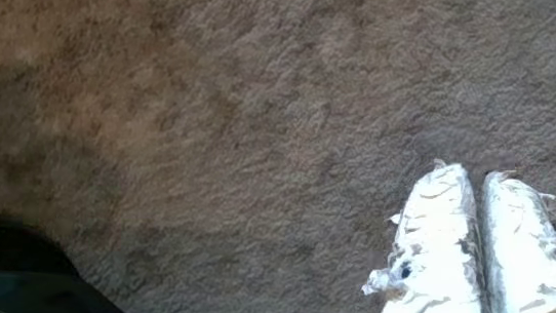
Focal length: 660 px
Would you say pixel (x=546, y=38) sits under 0.8 meters away from the camera? Yes.
Would you say pixel (x=388, y=114) sits under 0.4 meters away from the camera? No.
Would you say pixel (x=223, y=256) sits under 1 meter away from the camera? Yes.
Would you say pixel (x=214, y=17) sits under 0.75 meters away from the camera? Yes.
